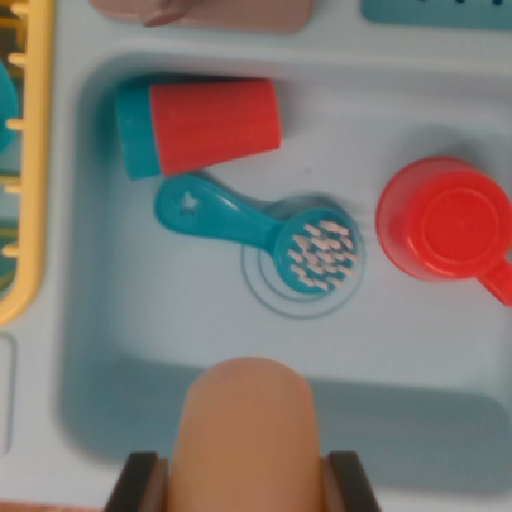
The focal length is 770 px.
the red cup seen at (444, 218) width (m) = 0.062
